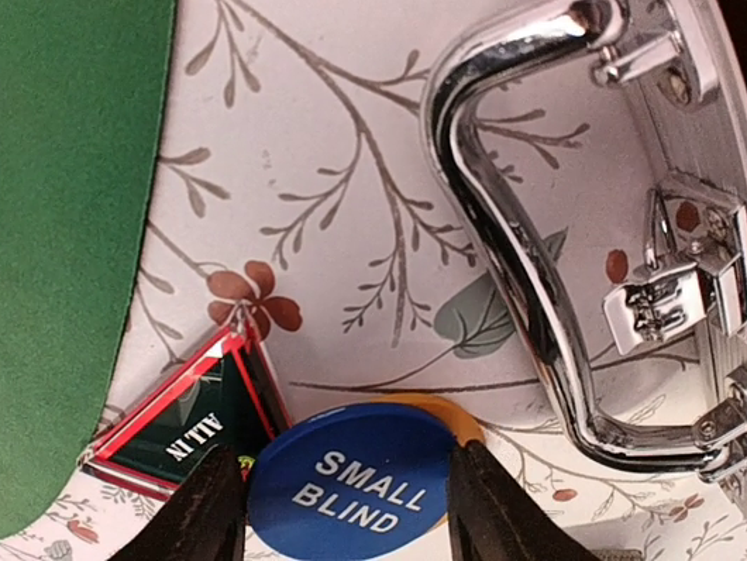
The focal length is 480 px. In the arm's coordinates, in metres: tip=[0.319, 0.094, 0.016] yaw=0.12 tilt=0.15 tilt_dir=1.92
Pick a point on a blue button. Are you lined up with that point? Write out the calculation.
Blue button: pixel (347, 486)
Where the gripper would land: (345, 466)
Error right in the image ≈ 0.000 m
Error up in the image ≈ 0.000 m
Image right, in the arm's axes = (cos(yaw), sin(yaw)) = (cos(0.12), sin(0.12)) = (0.993, 0.120)
Image up, in the arm's axes = (-sin(yaw), cos(yaw)) = (-0.120, 0.993)
Move = error right × image right + error up × image up = 0.000 × (0.993, 0.120) + 0.000 × (-0.120, 0.993) = (0.000, 0.000) m
Target = tip + move = (0.319, 0.094) + (0.000, 0.000) = (0.319, 0.094) m
Distance to move = √(0.000² + 0.000²) = 0.000 m
Lined up (within 0.02 m)? 0.000 < 0.02, so yes
